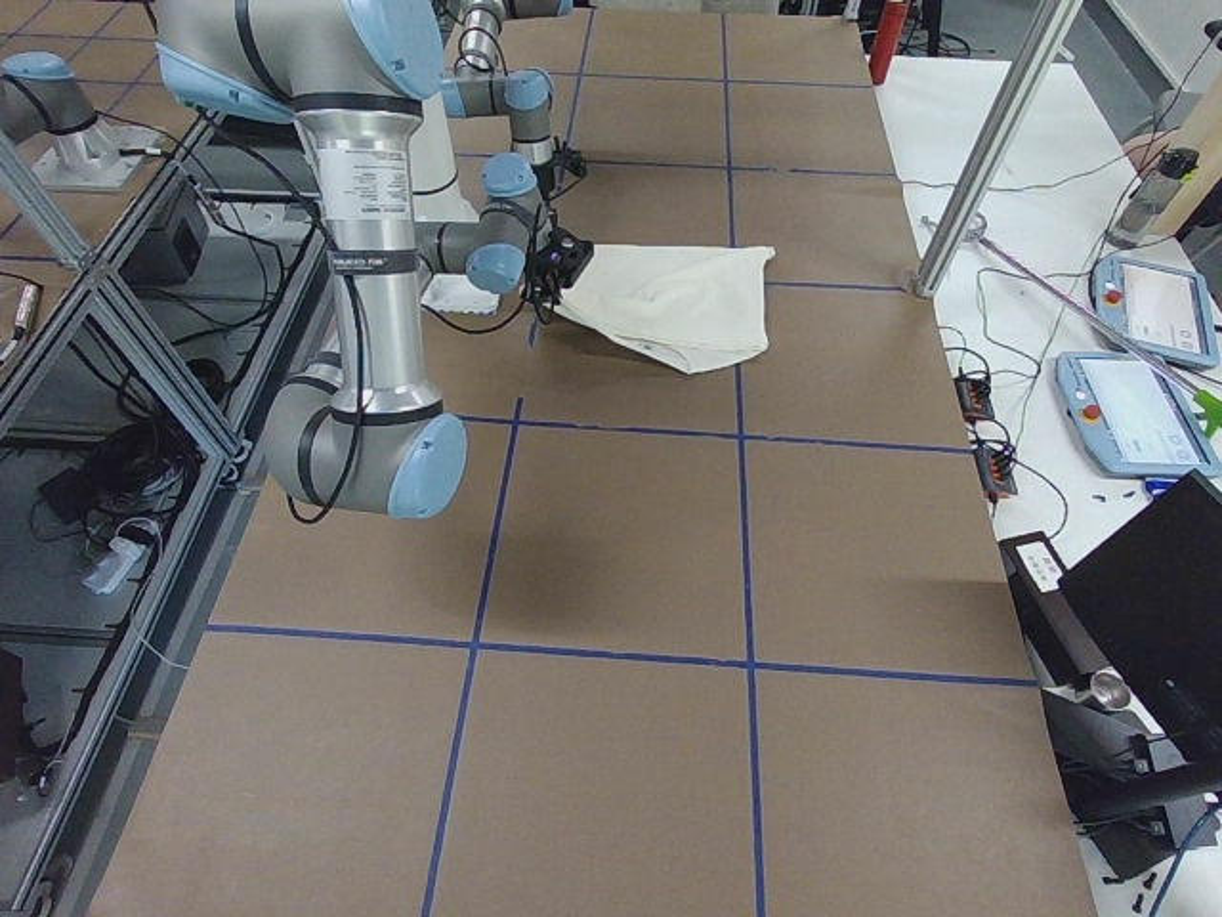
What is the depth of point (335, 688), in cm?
98.7
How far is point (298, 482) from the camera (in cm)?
75.4
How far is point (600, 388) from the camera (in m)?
1.300
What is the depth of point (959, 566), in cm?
109.4
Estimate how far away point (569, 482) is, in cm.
118.4
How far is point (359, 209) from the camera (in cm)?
66.2
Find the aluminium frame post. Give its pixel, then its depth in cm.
(1047, 35), 102.4 cm
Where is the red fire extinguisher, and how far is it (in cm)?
(883, 56), 206.6 cm
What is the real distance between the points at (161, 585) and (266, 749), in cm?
117.0
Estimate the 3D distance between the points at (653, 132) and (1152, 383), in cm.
123.7
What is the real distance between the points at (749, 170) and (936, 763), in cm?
132.7
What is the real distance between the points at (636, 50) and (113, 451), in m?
1.914
